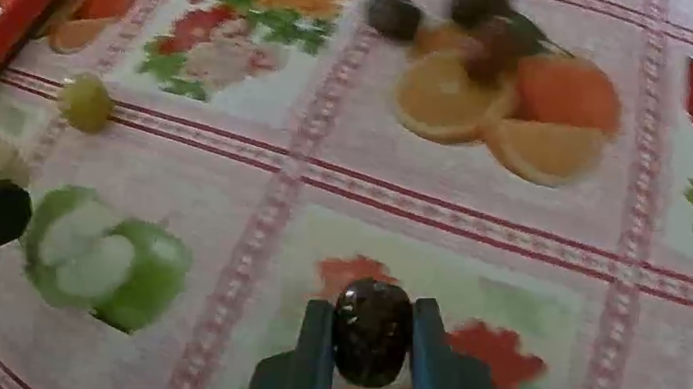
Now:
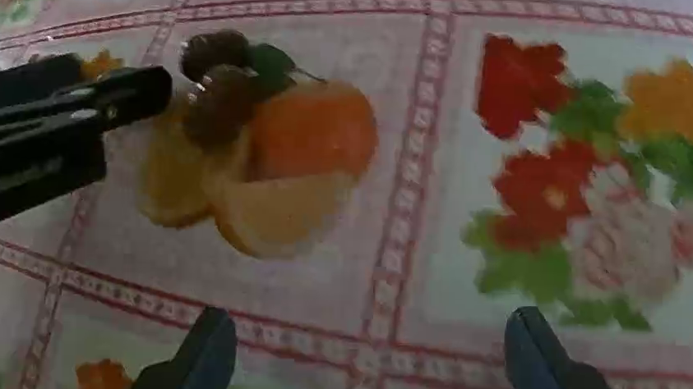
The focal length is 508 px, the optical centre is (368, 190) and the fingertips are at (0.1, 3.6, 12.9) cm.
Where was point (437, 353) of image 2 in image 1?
[673, 275]
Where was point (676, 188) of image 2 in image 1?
out of view
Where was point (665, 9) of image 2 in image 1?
out of view
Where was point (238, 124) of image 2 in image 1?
[499, 70]
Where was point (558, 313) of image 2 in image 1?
out of view
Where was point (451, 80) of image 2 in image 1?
[667, 82]
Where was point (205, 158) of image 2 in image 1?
[471, 91]
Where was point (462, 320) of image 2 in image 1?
[688, 254]
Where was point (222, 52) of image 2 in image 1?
[494, 6]
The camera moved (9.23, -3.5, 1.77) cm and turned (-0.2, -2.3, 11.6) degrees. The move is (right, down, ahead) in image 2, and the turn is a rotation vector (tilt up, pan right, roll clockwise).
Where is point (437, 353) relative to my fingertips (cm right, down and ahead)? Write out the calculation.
Same point in image 1: (673, 275)
Lens distortion: too large to triangulate
Depth by eye ~ 12.2 cm
Right of the camera ~ 1.7 cm
Down from the camera ~ 4.1 cm
From the fingertips = (right, down, depth) - fingertips = (1.7, 4.1, 12.2) - (0.1, 3.6, 12.9) = (1.6, 0.5, -0.7) cm
Between the fingers? yes
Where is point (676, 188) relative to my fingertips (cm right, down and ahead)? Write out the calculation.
Same point in image 1: out of view, so can't triangulate
Depth by eye ~ 12.4 cm
Right of the camera ~ 8.7 cm
Down from the camera ~ -0.1 cm
From the fingertips = (right, down, depth) - fingertips = (8.7, -0.1, 12.4) - (0.1, 3.6, 12.9) = (8.6, -3.7, -0.5) cm
Between the fingers? no
